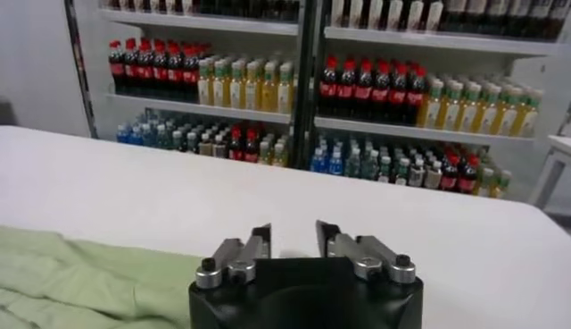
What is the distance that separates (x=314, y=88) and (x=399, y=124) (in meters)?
0.381

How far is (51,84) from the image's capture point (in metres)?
2.064

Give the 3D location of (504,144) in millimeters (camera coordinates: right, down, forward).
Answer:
(860, -94, 1169)

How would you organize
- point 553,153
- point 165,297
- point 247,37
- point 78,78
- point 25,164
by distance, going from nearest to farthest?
point 165,297 → point 25,164 → point 553,153 → point 247,37 → point 78,78

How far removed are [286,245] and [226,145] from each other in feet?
3.469

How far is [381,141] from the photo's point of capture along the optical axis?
145.9 centimetres

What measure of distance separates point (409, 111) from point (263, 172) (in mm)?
880

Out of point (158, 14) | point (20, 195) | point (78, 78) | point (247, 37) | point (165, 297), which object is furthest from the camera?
point (78, 78)

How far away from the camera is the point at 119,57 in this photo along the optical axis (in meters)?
1.310

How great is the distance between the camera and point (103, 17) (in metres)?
1.250

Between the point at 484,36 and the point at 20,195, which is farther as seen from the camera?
the point at 484,36

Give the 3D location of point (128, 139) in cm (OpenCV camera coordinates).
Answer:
(-77.9, -14.1, 143.4)

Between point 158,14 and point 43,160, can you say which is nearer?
point 43,160

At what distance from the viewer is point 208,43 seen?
4.842 feet

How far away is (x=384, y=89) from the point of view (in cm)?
119.3

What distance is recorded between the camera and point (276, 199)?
0.490m

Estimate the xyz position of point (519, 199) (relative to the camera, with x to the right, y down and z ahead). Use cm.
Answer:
(98.3, 13.5, 124.8)

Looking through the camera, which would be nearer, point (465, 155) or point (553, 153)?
point (553, 153)

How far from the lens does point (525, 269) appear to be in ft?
1.270

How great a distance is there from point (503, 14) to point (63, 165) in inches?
55.51

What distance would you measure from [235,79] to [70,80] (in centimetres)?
151.4

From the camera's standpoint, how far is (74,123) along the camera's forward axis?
217.5 cm

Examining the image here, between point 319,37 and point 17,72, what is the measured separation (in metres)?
2.247
